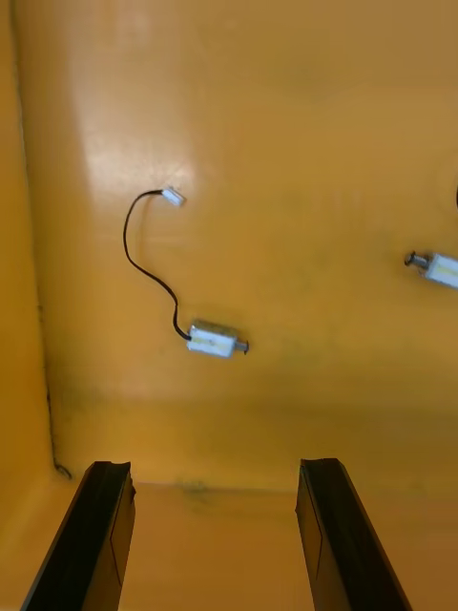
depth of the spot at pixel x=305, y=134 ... 6 in.
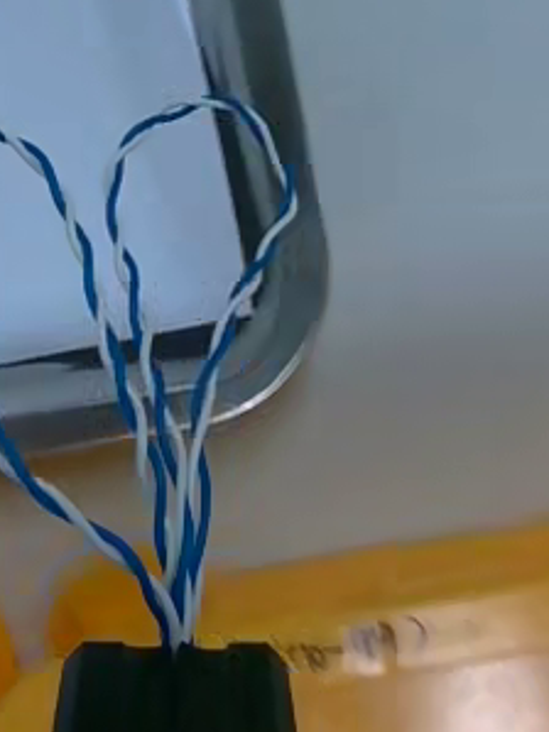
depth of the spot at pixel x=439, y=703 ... 12 in.
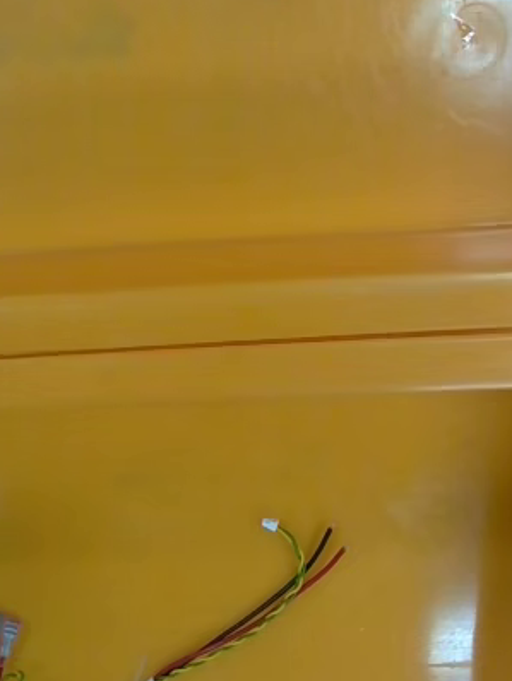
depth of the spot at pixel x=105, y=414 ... 10 in.
